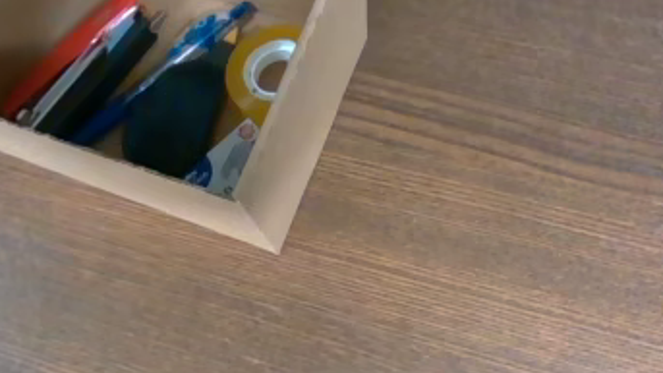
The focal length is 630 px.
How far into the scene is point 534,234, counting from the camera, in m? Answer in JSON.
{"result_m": 0.33}
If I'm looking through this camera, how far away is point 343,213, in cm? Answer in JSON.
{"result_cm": 34}
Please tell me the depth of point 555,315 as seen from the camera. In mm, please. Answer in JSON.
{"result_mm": 313}
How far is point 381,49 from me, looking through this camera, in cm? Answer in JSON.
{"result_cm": 36}
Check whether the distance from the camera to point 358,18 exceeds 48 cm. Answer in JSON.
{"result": false}
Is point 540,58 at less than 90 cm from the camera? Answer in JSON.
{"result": true}
